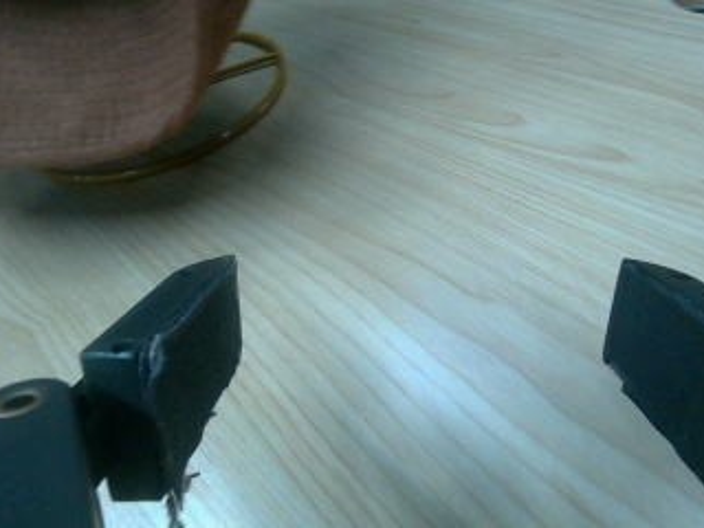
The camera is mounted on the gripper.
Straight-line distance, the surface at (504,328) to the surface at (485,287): 2cm.
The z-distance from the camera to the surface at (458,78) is 26cm.
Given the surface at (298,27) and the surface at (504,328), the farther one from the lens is the surface at (298,27).
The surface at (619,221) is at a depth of 17cm.
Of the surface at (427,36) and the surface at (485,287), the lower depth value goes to the surface at (485,287).
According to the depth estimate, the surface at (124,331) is 7cm from the camera.
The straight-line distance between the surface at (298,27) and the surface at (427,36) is 10cm.
